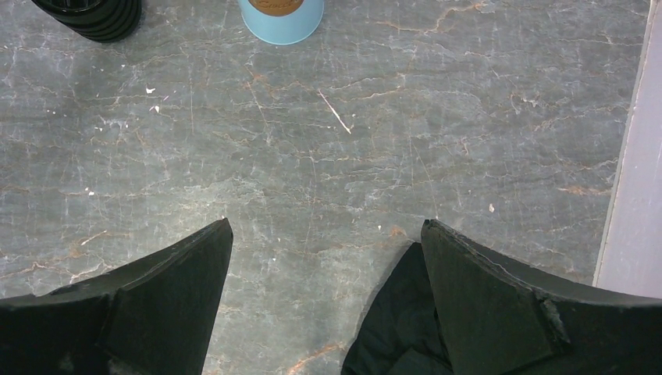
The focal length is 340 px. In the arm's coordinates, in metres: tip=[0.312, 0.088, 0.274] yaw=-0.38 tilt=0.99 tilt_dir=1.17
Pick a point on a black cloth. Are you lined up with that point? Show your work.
Black cloth: at (394, 320)
Where the gripper would land, going straight down: (319, 224)
Gap right in the image ≈ 0.080 m
Gap up in the image ≈ -0.101 m
Image right, in the arm's axes = (cos(yaw), sin(yaw)) = (cos(-0.38), sin(-0.38)) = (0.929, -0.371)
Image up, in the arm's axes = (-sin(yaw), cos(yaw)) = (0.371, 0.929)
Move = gap right · image right + gap up · image up = 0.080 · (0.929, -0.371) + (-0.101) · (0.371, 0.929) = (0.037, -0.124) m
Target = tip + move = (0.312, 0.088) + (0.037, -0.124) = (0.349, -0.036) m
Distance to move = √(0.037² + (-0.124)²) = 0.129 m
Lined up (within 0.02 m)? 0.129 ≥ 0.02, so no
